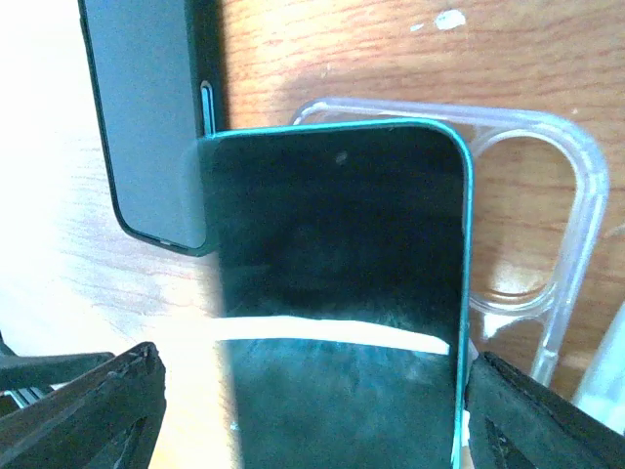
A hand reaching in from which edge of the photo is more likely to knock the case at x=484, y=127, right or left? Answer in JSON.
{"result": "right"}

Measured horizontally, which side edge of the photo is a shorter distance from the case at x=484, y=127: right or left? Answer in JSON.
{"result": "right"}

